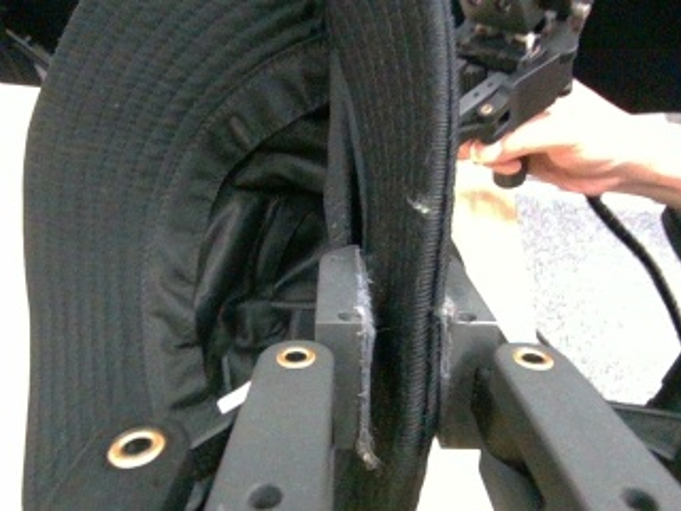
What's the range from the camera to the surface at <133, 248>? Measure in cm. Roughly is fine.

Roughly 20 centimeters.

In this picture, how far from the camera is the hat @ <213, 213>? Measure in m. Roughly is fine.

It's roughly 0.21 meters from the lens.

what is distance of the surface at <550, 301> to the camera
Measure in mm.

Its depth is about 1088 millimeters.

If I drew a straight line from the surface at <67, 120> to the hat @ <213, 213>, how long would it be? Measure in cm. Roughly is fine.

~7 centimeters

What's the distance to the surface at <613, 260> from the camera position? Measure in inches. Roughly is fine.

The depth is 46 inches.

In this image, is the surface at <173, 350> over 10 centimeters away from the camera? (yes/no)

Yes

